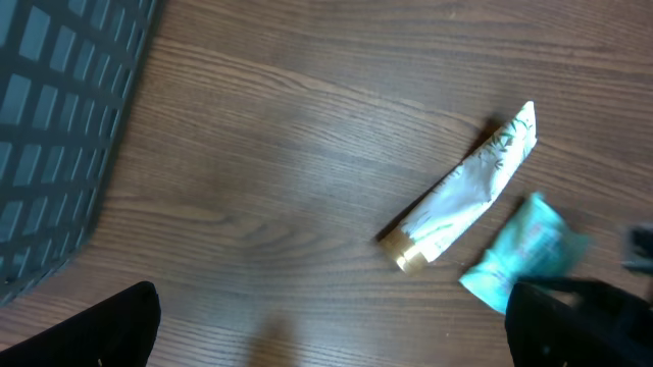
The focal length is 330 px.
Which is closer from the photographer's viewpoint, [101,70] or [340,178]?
[101,70]

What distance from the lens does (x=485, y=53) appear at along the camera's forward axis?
36.7 cm

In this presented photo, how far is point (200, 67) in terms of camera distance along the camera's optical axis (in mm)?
338

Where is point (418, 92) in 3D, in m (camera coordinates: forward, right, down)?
(0.361, 0.099, -0.101)

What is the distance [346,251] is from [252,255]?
0.330ft

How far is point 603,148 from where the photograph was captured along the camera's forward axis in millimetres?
385

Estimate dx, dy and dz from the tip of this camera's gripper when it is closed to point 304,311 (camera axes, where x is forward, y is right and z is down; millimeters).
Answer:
(264, -25, 104)

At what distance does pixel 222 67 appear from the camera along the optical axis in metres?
0.34

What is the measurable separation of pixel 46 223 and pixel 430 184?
0.35 m

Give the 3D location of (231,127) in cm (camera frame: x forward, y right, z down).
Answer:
(34.4, -10.1, -5.9)

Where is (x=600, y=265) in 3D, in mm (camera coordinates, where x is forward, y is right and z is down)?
(391, 325, 97)

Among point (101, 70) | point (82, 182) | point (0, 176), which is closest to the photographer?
point (0, 176)

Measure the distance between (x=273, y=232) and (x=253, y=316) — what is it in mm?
93

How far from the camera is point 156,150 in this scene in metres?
0.34

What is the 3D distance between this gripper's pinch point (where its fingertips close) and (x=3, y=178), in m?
0.21

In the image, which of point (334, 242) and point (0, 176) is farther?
point (334, 242)

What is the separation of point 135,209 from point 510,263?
39.9 cm

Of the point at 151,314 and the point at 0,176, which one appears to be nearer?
the point at 151,314

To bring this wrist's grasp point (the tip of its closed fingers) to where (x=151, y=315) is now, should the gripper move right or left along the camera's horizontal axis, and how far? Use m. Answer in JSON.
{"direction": "left", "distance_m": 0.048}

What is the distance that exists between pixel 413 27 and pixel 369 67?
2.62 inches

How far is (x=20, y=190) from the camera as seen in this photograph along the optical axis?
0.20 metres

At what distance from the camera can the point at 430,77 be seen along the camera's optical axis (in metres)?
0.36

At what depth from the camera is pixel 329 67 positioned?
0.35 m

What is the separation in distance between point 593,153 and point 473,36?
0.648 ft

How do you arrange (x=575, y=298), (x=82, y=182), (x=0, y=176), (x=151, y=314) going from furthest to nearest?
(x=575, y=298), (x=82, y=182), (x=0, y=176), (x=151, y=314)

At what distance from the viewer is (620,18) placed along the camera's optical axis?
381 mm

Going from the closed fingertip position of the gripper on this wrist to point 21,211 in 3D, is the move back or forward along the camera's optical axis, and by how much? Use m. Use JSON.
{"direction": "forward", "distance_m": 0.117}
